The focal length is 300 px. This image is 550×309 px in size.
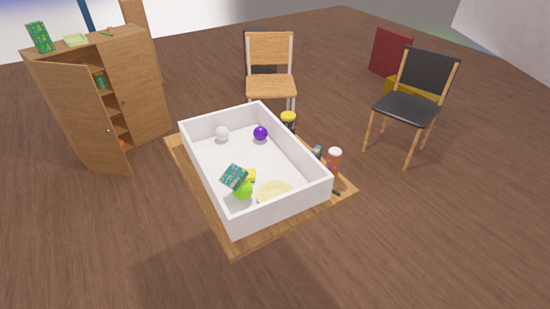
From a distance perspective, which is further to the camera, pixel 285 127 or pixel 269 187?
pixel 285 127

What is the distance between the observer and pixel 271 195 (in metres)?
1.12

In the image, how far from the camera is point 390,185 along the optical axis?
2.35 metres

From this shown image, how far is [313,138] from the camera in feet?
9.21

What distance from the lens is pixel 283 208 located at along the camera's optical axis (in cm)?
100.5

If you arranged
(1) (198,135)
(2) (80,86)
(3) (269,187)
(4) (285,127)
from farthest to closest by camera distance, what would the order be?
(2) (80,86), (1) (198,135), (4) (285,127), (3) (269,187)

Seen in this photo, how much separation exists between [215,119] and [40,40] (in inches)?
56.42

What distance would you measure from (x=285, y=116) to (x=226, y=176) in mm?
404

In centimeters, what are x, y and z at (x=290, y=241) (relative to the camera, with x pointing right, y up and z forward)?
(10.4, -57.5, 195.4)

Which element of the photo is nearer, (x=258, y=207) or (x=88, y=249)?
(x=258, y=207)

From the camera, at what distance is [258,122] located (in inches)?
59.16

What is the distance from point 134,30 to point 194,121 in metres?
1.44

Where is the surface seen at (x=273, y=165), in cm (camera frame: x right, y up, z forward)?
(-0.7, -4.8, 125.8)

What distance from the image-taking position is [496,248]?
75.73 inches

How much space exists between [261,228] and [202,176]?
30.3cm

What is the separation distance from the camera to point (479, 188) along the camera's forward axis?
233.0 cm

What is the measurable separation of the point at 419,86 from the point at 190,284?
88.94 inches

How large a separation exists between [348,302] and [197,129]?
1253 mm

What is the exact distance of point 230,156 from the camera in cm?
130.5

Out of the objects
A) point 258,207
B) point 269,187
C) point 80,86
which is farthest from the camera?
point 80,86

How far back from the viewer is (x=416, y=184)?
2.36 meters

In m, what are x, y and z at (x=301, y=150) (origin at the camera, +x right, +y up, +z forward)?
(0.105, 0.016, 1.183)
